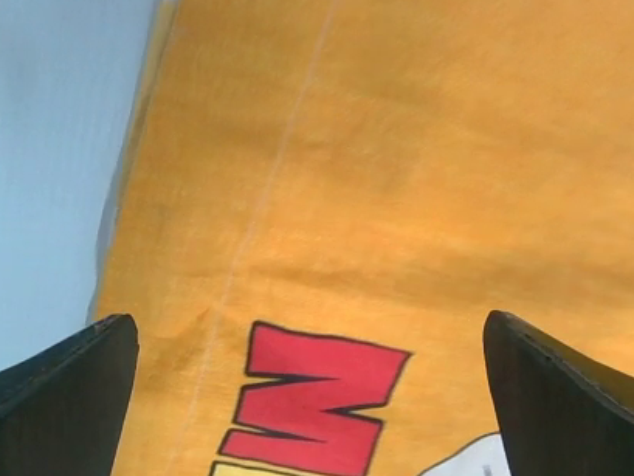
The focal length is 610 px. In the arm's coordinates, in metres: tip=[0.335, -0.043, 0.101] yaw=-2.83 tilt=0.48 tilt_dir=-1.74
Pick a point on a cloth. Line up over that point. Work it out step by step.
Cloth: at (453, 98)
Where the gripper would land: (257, 202)
Gap right in the image ≈ 0.073 m
Gap up in the image ≈ 0.034 m
Image right, in the arm's axes = (cos(yaw), sin(yaw)) = (cos(-2.83), sin(-2.83)) = (-0.952, -0.307)
Image up, in the arm's axes = (-sin(yaw), cos(yaw)) = (0.307, -0.952)
Move = gap right · image right + gap up · image up = 0.073 · (-0.952, -0.307) + 0.034 · (0.307, -0.952) = (-0.059, -0.055) m
Target = tip + move = (0.335, -0.043) + (-0.059, -0.055) = (0.276, -0.098) m
Distance to move = √((-0.059)² + (-0.055)²) = 0.081 m
Lined up before the move (within 0.02 m)? 0.081 ≥ 0.02, so no
